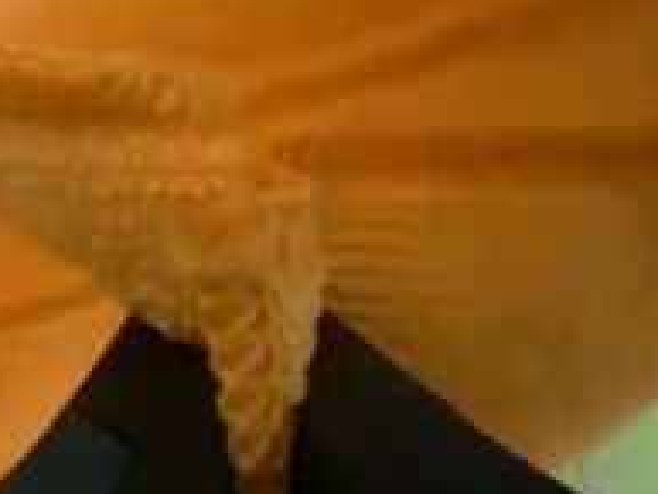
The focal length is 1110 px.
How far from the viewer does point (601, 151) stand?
4.25 inches

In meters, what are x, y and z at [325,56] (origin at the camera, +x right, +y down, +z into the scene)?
(-0.001, -0.018, 0.107)

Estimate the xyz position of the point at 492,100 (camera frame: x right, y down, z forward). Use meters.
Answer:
(0.014, -0.014, 0.106)

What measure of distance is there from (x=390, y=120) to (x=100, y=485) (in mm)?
52

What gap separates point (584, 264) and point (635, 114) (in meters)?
0.015

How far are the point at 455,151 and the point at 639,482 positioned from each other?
0.721 ft

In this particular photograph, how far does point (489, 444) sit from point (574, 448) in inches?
1.72

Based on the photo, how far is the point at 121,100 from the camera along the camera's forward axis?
8.5 cm

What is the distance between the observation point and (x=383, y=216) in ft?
0.347

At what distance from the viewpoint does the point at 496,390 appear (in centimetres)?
11.1

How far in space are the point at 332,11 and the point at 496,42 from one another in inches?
0.60

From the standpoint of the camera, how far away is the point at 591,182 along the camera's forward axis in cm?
10.9

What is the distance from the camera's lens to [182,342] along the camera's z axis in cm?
8.8

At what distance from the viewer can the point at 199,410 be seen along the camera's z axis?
0.078 metres

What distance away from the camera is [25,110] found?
85 mm

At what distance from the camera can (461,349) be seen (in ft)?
0.358

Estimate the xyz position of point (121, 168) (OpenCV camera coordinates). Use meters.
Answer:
(-0.016, -0.006, 0.086)

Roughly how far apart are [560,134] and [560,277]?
0.013 metres
